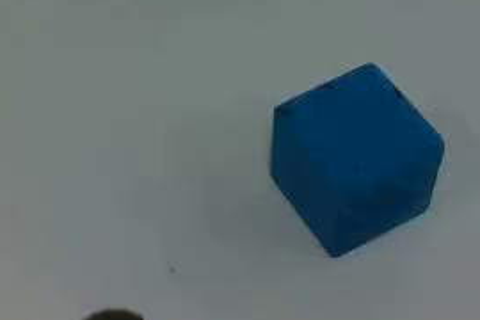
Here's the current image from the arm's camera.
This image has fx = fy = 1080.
A gripper closing on the blue block needs an opening of about 0.068 metres.
